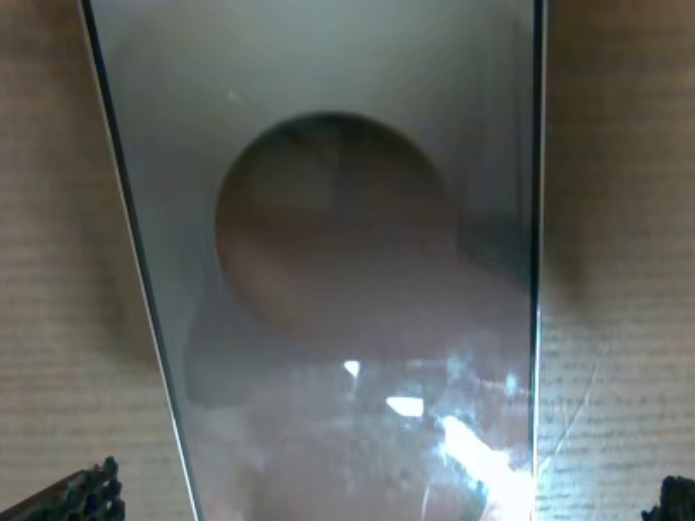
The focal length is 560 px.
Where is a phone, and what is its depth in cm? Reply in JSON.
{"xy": [327, 121], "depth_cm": 9.9}
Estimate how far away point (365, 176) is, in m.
0.10
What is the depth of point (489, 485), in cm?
12.4
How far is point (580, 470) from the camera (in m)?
0.14
